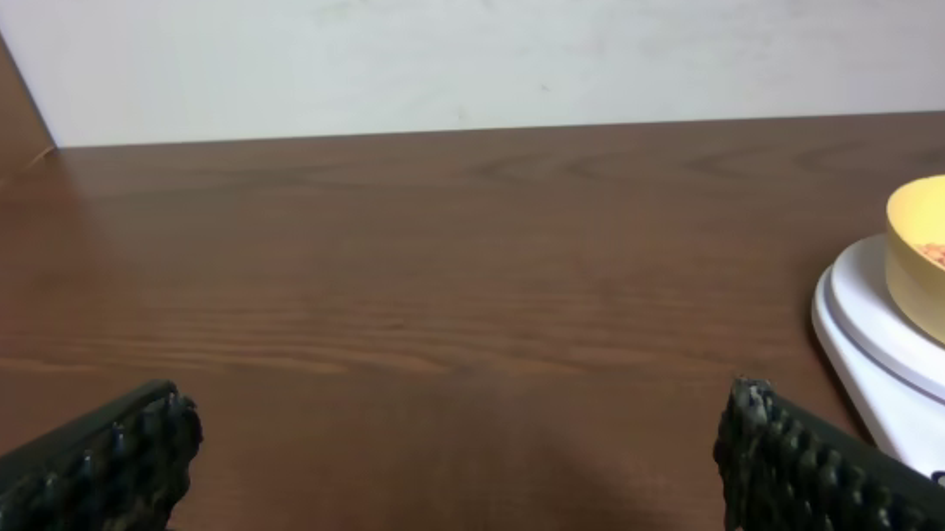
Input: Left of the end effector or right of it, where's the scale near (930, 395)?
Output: Right
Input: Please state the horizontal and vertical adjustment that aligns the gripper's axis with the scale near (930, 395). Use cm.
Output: 21.2 cm right and 10.9 cm down
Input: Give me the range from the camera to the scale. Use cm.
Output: 25.1 cm
